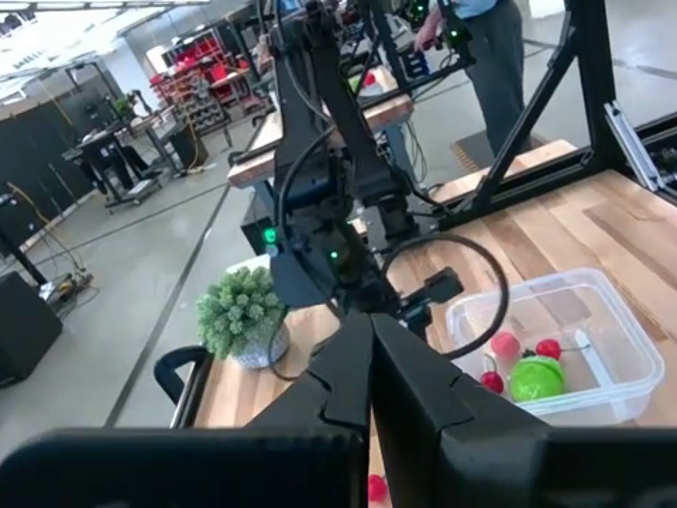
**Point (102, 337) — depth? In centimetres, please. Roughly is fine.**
270

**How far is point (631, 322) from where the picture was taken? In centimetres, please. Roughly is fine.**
41

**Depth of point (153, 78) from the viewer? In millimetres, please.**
4895

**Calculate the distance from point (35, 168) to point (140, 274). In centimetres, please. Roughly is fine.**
193

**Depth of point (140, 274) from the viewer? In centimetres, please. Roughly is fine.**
329

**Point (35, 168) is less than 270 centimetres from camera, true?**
No

